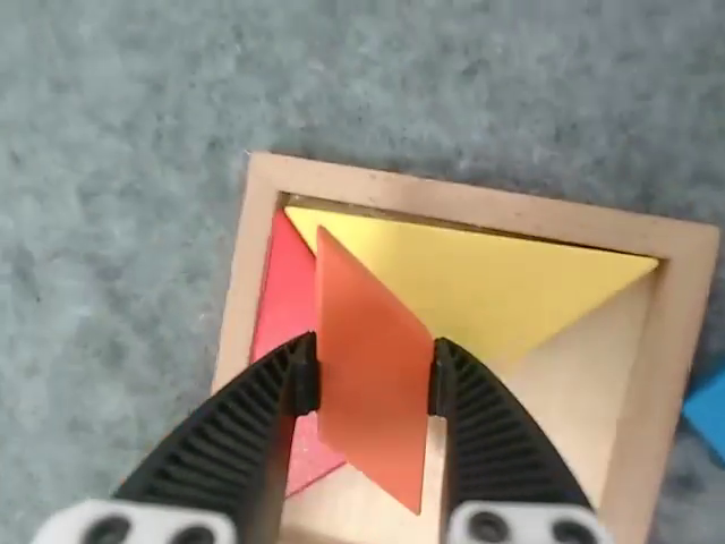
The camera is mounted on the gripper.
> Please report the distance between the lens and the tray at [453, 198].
13.3 cm
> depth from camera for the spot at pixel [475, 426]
9.6 cm
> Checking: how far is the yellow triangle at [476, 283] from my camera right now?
13.3 cm
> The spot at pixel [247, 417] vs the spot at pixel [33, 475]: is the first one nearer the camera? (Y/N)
Y
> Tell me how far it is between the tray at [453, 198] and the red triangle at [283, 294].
5.4 cm
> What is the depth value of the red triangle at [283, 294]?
14.5 cm
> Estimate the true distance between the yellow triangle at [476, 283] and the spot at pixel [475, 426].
4.6 cm
